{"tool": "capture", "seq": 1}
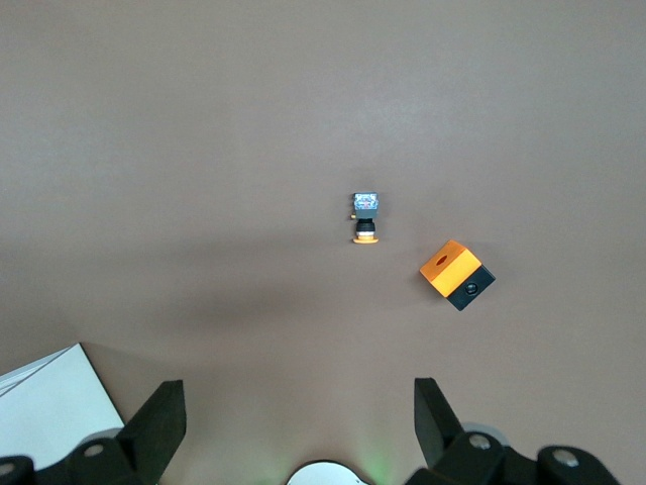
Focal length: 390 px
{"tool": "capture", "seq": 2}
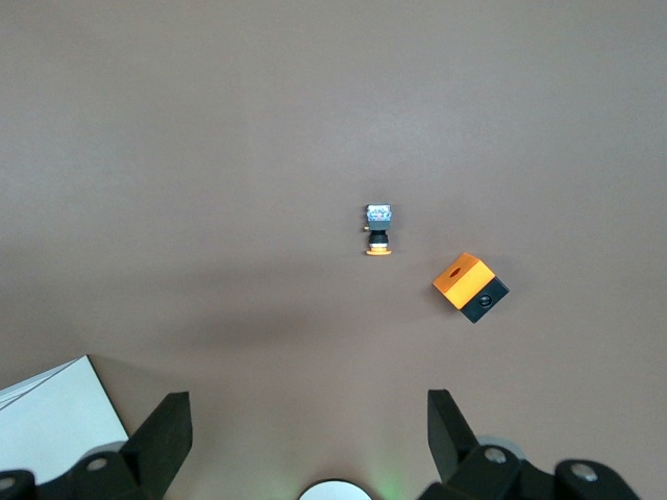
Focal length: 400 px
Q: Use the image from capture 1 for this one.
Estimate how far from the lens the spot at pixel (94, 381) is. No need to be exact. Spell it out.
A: sixty-five centimetres
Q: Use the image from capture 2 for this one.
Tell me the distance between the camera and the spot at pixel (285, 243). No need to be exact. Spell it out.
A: sixty-four centimetres
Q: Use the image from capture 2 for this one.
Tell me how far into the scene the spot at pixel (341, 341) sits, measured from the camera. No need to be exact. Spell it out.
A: sixty-six centimetres
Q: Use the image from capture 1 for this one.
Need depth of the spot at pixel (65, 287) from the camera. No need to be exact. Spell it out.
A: sixty-four centimetres
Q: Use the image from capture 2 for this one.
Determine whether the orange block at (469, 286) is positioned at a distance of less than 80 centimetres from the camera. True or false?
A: true
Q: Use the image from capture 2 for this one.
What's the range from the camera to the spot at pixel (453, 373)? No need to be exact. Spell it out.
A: sixty-seven centimetres
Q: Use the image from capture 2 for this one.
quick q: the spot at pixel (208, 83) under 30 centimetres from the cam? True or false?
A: false
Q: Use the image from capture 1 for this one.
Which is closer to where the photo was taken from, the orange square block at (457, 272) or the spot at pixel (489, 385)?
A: the orange square block at (457, 272)
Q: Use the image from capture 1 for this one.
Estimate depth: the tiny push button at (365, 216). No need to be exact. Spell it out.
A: fifty-nine centimetres
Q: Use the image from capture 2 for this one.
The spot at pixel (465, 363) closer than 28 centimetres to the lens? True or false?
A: false
